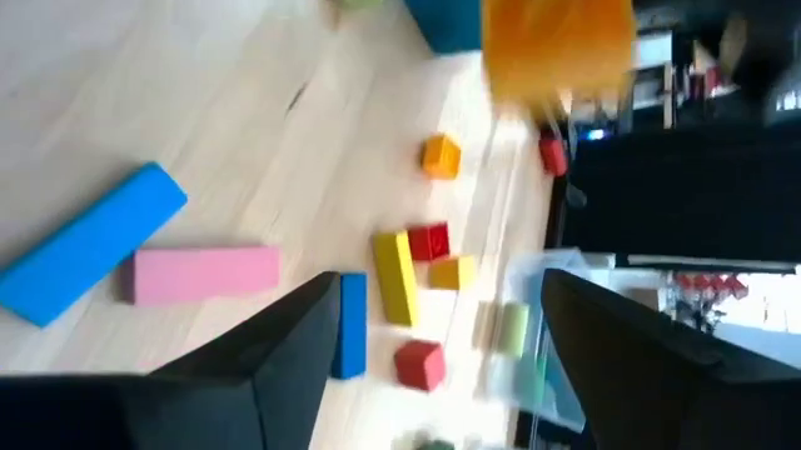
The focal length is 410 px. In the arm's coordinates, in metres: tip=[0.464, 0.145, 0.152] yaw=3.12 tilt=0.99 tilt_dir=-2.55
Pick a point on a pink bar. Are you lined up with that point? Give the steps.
Pink bar: pixel (207, 273)
Where the gripper would land if lowered vertically: (196, 287)
Gap right in the picture ≈ 0.005 m
Gap up in the picture ≈ 0.007 m
Picture right, in the arm's axes = (cos(yaw), sin(yaw)) = (cos(3.12), sin(3.12)) = (-1.000, 0.022)
Picture up, in the arm's axes = (-sin(yaw), cos(yaw)) = (-0.022, -1.000)
Move = gap right * picture right + gap up * picture up = 0.005 * (-1.000, 0.022) + 0.007 * (-0.022, -1.000) = (-0.005, -0.007) m
New position = tip + move = (0.464, 0.145) + (-0.005, -0.007) = (0.459, 0.138) m
Distance to move = sqrt((-0.005)^2 + (-0.007)^2) = 0.009 m
Lined up (within 0.02 m)? 0.009 < 0.02, so yes
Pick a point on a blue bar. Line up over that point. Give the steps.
Blue bar: pixel (88, 240)
Where the gripper would land if lowered vertically: (196, 287)
Gap right in the picture ≈ -0.045 m
Gap up in the picture ≈ 0.018 m
Picture right, in the arm's axes = (cos(yaw), sin(yaw)) = (cos(3.12), sin(3.12)) = (-1.000, 0.022)
Picture up, in the arm's axes = (-sin(yaw), cos(yaw)) = (-0.022, -1.000)
Move = gap right * picture right + gap up * picture up = -0.045 * (-1.000, 0.022) + 0.018 * (-0.022, -1.000) = (0.045, -0.019) m
New position = tip + move = (0.464, 0.145) + (0.045, -0.019) = (0.509, 0.126) m
Distance to move = sqrt(0.045^2 + (-0.019)^2) = 0.049 m
Already lined up (within 0.02 m)? 0.049 >= 0.02, so no
